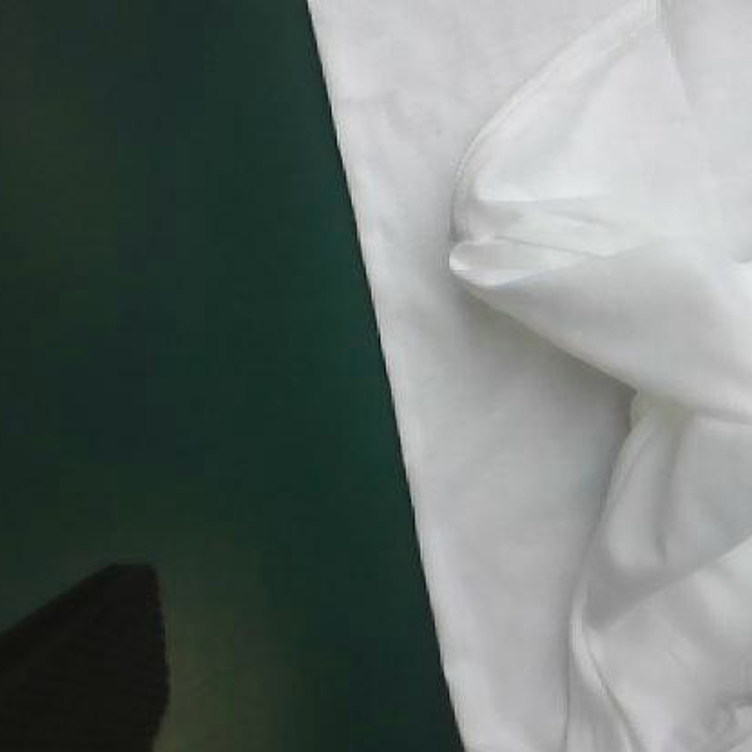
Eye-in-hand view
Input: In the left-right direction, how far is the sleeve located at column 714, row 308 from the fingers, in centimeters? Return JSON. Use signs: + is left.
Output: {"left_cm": -6.3}
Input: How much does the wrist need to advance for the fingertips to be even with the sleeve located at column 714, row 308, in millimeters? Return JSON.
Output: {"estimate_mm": 140}
